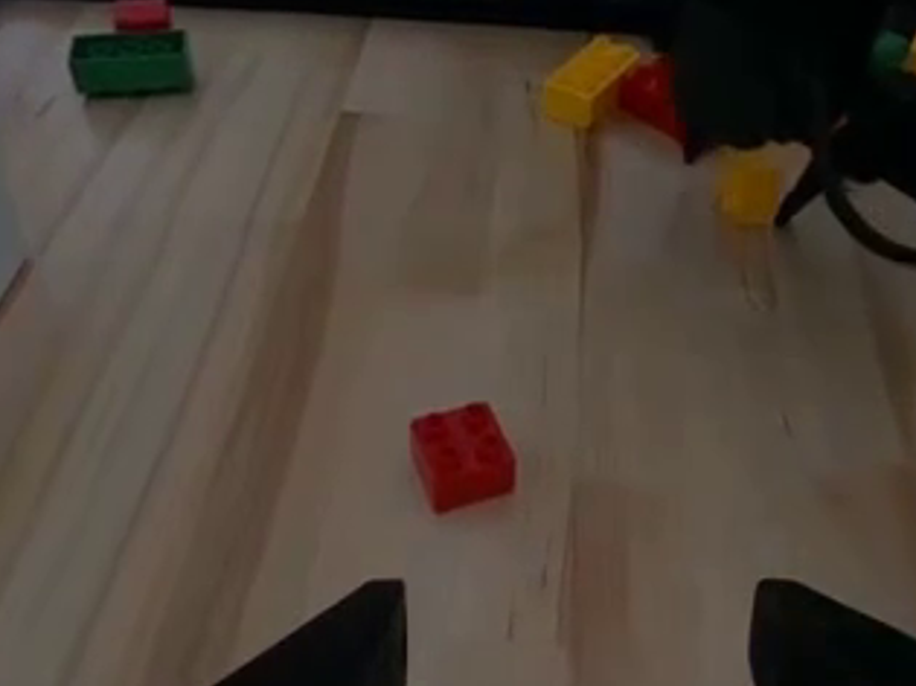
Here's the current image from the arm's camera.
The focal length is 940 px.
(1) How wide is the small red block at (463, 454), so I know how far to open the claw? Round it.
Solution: 0.04 metres.
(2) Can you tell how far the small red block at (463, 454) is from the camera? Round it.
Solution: 0.35 metres.
